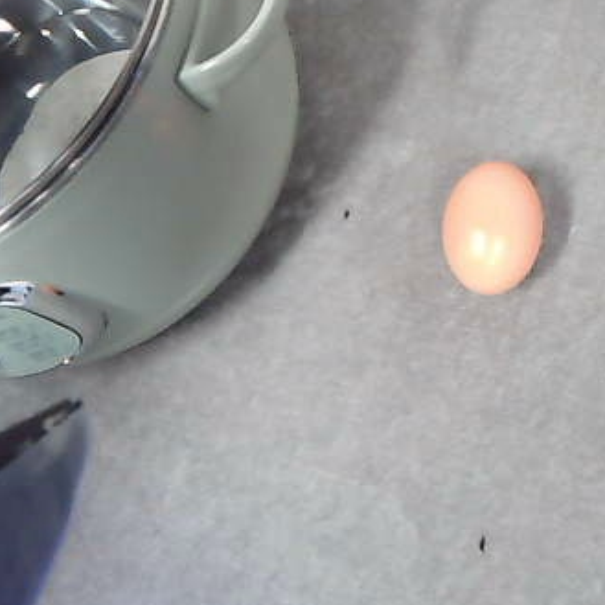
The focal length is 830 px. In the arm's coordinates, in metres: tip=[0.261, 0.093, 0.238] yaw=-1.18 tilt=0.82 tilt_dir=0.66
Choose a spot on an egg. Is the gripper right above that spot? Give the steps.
Egg: at (493, 219)
Going straight down, the gripper lands at: (534, 545)
Offset right in the picture ≈ -0.005 m
Offset up in the picture ≈ 0.125 m
Picture right, in the arm's axes = (cos(yaw), sin(yaw)) = (cos(-1.18), sin(-1.18)) = (0.381, -0.925)
Picture up, in the arm's axes = (-sin(yaw), cos(yaw)) = (0.925, 0.381)
Move = offset right × picture right + offset up × picture up = -0.005 × (0.381, -0.925) + 0.125 × (0.925, 0.381) = (0.114, 0.052) m
New position = tip + move = (0.261, 0.093) + (0.114, 0.052) = (0.375, 0.145) m
Distance to move = √(0.114² + 0.052²) = 0.125 m
Lined up (within 0.02 m)? 0.125 ≥ 0.02, so no
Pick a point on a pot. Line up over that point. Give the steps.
Pot: at (43, 131)
Going straight down, the gripper lands at: (534, 545)
Offset right in the picture ≈ -0.244 m
Offset up in the picture ≈ 0.210 m
Picture right, in the arm's axes = (cos(yaw), sin(yaw)) = (cos(-1.18), sin(-1.18)) = (0.381, -0.925)
Picture up, in the arm's axes = (-sin(yaw), cos(yaw)) = (0.925, 0.381)
Move = offset right × picture right + offset up × picture up = -0.244 × (0.381, -0.925) + 0.210 × (0.925, 0.381) = (0.101, 0.306) m
New position = tip + move = (0.261, 0.093) + (0.101, 0.306) = (0.362, 0.399) m
Distance to move = √(0.101² + 0.306²) = 0.322 m
Already lined up (within 0.02 m)? 0.322 ≥ 0.02, so no
